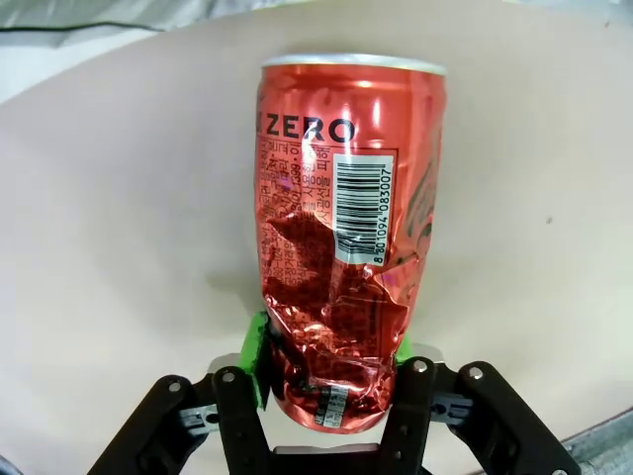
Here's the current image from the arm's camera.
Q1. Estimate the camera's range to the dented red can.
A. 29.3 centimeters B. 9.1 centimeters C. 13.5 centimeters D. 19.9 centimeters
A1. B.

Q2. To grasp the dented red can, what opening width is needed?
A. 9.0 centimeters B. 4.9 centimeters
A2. B.

